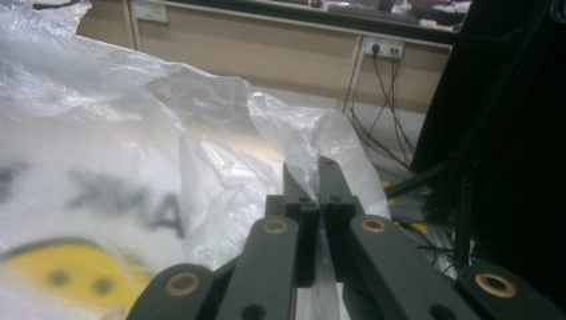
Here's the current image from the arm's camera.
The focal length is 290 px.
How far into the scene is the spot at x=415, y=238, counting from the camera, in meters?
It's about 1.251 m away.
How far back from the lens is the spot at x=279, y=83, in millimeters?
Estimated at 1675 mm.
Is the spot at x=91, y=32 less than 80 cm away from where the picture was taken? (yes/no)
no
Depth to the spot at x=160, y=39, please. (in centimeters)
I'd say 160.4 cm.
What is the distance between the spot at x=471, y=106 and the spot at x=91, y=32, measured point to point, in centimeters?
About 194.4 cm apart.
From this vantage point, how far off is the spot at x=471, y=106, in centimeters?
112.7 cm.
